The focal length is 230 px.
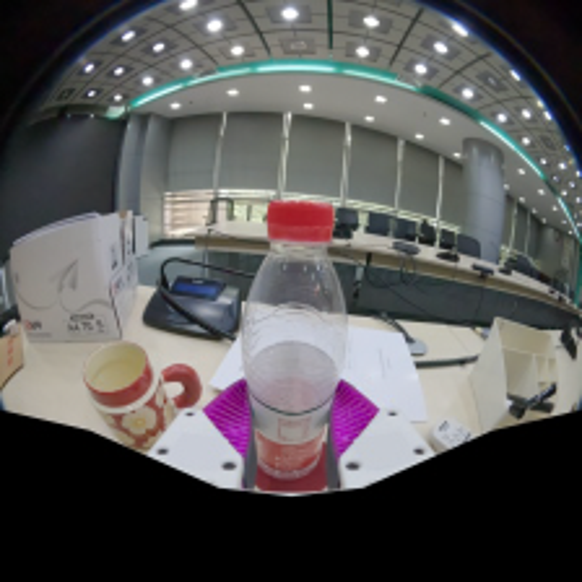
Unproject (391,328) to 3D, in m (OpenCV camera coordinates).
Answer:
(0.211, 0.084, 0.451)

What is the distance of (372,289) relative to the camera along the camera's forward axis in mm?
1896

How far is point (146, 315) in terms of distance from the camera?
1.233ft

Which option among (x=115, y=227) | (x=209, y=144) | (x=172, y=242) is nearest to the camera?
(x=115, y=227)

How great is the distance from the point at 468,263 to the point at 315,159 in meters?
3.96

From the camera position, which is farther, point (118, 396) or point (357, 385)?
point (357, 385)

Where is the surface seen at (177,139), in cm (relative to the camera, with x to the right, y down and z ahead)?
(-263.2, -346.6, 382.4)

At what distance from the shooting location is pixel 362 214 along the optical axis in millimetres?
4787

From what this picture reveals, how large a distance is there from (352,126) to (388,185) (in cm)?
165.9

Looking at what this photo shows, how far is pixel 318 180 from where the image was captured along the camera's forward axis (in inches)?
178.11

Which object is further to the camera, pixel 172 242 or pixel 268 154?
pixel 172 242

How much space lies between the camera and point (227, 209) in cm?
449.0

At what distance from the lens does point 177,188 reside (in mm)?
4305

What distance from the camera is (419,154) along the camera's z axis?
4.21m

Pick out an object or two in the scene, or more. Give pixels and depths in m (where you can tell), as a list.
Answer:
- water bottle (294, 339)
- pale tabletop (66, 391)
- dark bag (188, 307): 0.389 m
- mug (131, 393): 0.139 m

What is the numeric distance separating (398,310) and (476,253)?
5.742 ft

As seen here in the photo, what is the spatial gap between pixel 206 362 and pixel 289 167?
4.91 meters

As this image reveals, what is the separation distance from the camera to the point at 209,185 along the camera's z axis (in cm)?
437.2
